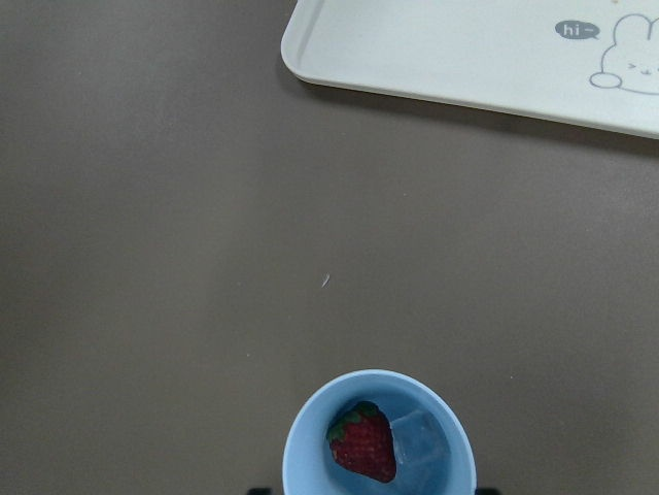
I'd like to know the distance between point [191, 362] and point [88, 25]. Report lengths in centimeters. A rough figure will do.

About 33 cm.

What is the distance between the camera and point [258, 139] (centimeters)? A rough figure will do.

About 35 cm.

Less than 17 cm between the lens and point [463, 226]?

No.

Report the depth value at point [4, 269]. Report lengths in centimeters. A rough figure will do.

About 36 cm.

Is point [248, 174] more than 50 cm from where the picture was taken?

No.

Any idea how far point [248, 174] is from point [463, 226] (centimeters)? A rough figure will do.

About 15 cm.

